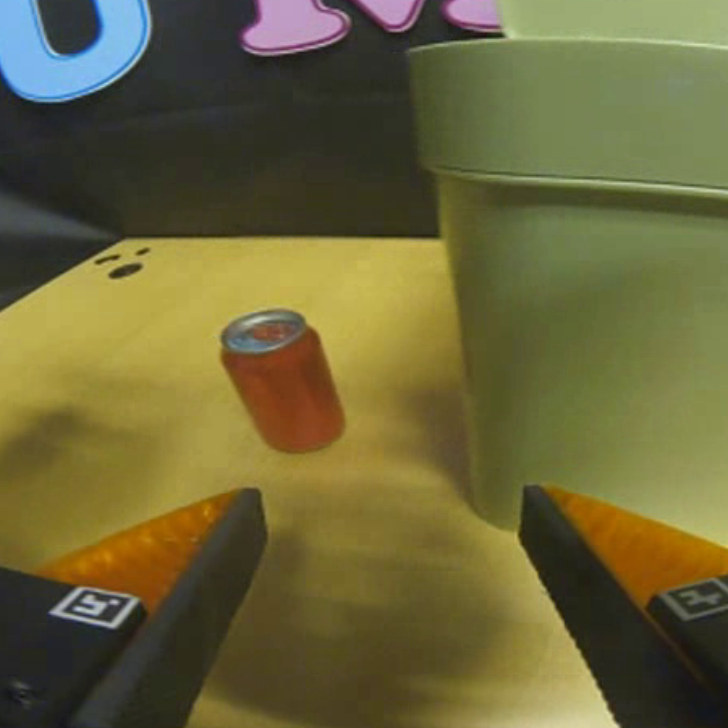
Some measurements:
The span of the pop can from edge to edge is 7 cm.
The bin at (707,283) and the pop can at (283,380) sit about 27 cm from each other.
